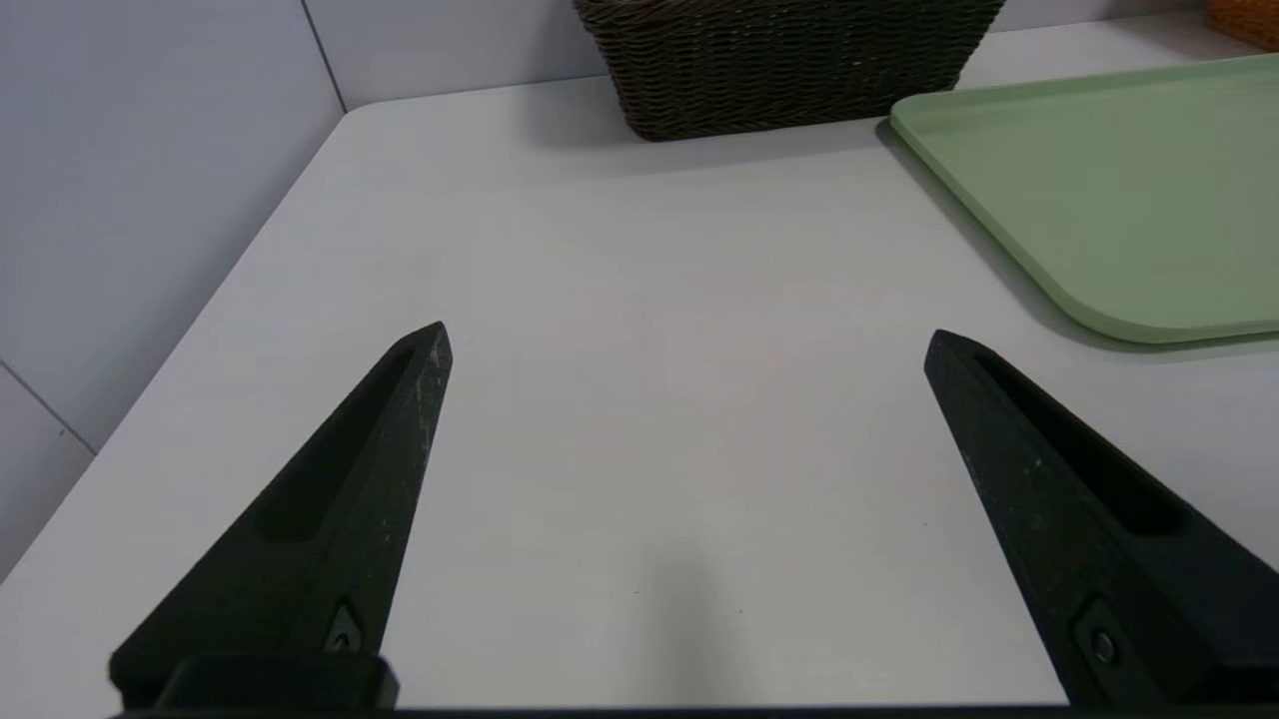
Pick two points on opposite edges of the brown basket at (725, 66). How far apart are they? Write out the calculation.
Real size: about 24.1 cm
Edge pixels: (610, 70), (959, 70)
Size in the image = 959 - 610 = 349 px
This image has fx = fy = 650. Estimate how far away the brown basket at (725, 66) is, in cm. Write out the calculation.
Depth = focal length * real size / size in the image = 650 * 24.1 / 349 = 44.9 cm
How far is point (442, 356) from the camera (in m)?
0.12
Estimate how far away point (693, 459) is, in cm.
24.3
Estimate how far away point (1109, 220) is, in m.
0.33
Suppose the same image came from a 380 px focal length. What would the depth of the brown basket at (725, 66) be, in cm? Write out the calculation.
Depth = focal length * real size / size in the image = 380 * 24.1 / 349 = 26.2 cm
